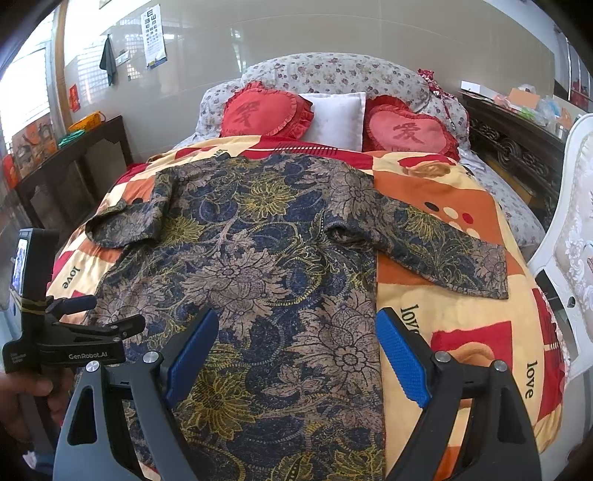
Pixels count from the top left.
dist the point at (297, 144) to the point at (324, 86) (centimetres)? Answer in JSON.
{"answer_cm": 51.8}
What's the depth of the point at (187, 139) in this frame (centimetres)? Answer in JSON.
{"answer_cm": 100.4}
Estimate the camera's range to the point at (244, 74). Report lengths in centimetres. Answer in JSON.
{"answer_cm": 86.0}
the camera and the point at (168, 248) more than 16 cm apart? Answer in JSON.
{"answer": true}
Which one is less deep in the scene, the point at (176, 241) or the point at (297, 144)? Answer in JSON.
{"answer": "point at (176, 241)"}
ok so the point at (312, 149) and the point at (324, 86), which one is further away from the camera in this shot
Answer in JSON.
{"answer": "point at (324, 86)"}
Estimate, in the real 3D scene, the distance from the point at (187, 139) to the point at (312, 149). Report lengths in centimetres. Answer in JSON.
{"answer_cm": 85.5}
